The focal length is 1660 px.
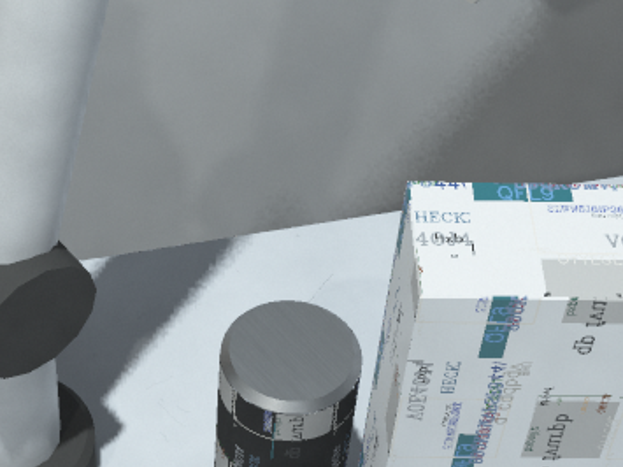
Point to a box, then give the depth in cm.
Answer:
(615,425), 62.5 cm

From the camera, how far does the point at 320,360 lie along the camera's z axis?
763 millimetres

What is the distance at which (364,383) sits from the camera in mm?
908

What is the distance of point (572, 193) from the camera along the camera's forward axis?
23.60 inches

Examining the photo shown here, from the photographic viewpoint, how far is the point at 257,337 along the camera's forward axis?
0.769 metres

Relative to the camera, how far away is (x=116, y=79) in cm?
119.9

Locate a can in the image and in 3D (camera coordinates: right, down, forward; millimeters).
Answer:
(286, 415), at (-11, 82, 748)
